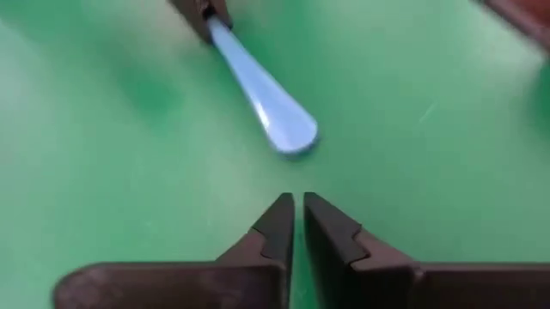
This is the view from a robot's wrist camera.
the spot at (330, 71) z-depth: 14.5 cm
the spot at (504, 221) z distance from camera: 10.3 cm
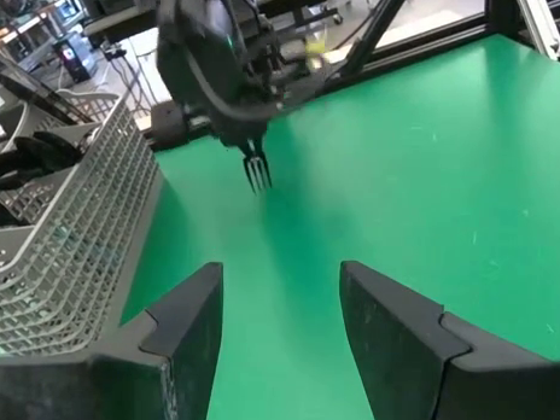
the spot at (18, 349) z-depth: 32.0 cm
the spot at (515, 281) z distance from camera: 29.6 cm
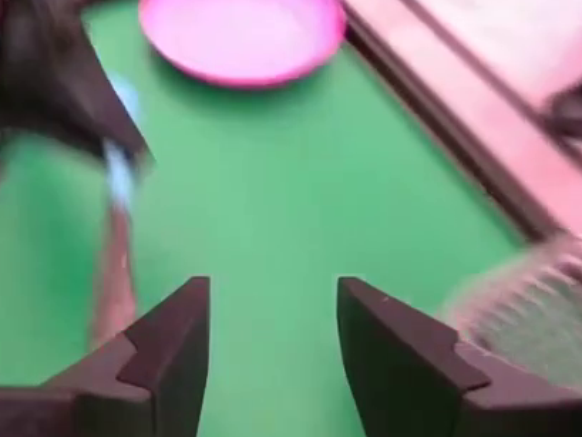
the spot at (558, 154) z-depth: 152.7 cm
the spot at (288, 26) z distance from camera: 47.8 cm
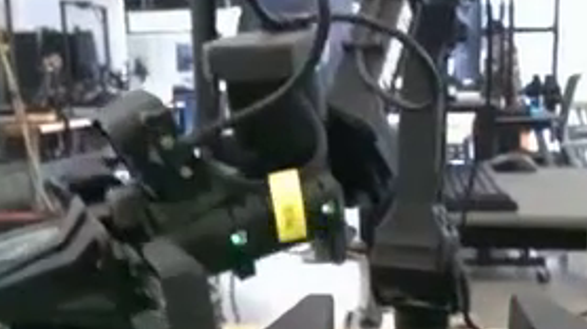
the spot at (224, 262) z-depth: 37.9 cm
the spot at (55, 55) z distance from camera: 509.5 cm
